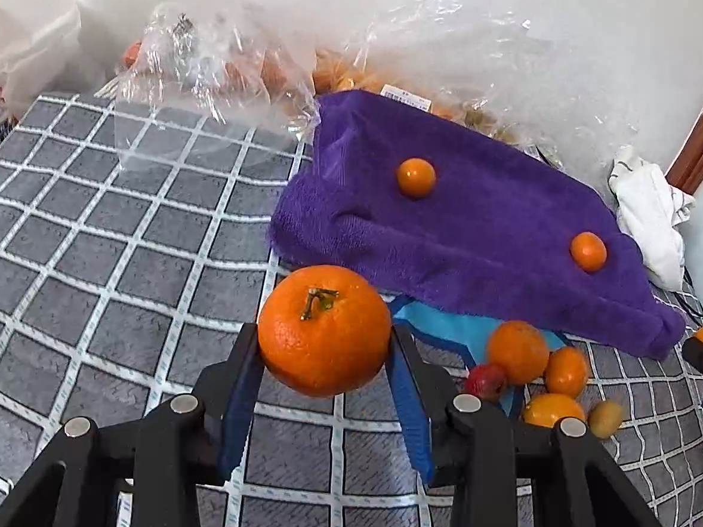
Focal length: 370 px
(1) Report the depth value at the purple towel. (in cm) Round it. Don't use digits.
Solution: twenty-seven centimetres
(2) Could a parallel gripper set to 2.9 centimetres close around the small orange near (324,323)? (yes/no)
Solution: no
(3) Let me know the depth of the red fruit. (in cm) Round it. Don't use digits.
Solution: seventeen centimetres
(4) What is the depth value of the small orange near (324,323) in cm? Round it. Don't use digits.
Solution: ten centimetres
